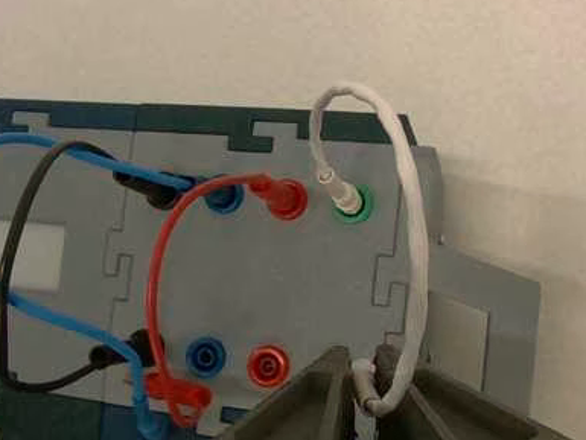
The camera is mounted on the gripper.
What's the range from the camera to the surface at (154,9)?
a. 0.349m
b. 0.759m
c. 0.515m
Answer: a.
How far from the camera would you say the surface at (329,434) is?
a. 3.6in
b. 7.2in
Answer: a.
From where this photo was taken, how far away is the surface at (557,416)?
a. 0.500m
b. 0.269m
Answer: b.
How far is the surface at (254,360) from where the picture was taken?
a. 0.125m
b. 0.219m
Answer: b.
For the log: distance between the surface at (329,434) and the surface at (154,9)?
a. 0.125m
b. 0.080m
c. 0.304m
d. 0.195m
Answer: c.
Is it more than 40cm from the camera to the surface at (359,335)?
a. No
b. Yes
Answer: a.
